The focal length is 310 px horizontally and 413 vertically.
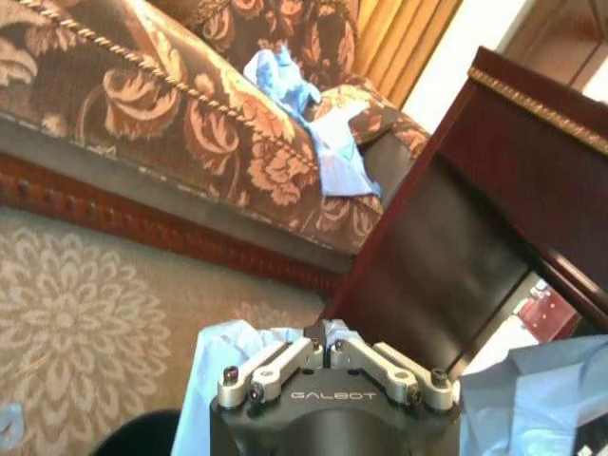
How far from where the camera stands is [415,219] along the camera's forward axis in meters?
0.69

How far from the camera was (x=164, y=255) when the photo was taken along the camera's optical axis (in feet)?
3.17

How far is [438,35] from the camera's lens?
289.6 centimetres

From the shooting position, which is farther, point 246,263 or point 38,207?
point 246,263

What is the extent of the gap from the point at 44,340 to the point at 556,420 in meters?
0.87

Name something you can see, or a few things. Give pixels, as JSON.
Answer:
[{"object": "bag", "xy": [227, 354]}]

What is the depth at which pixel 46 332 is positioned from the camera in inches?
24.26

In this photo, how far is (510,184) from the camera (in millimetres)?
542

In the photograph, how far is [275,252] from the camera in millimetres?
1094

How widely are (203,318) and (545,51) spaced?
8.827 ft

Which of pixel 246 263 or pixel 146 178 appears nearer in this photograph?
pixel 146 178

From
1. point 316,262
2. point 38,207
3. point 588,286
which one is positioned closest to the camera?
point 588,286

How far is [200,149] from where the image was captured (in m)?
0.71

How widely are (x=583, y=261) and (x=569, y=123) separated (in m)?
0.17

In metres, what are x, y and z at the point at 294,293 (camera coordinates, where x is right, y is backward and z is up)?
(-0.056, -1.307, -0.190)

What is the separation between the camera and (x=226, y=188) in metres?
0.78

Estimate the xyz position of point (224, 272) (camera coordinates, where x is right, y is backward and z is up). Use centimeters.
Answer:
(-29.4, -110.2, -10.5)

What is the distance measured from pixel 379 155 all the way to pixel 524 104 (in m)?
0.78
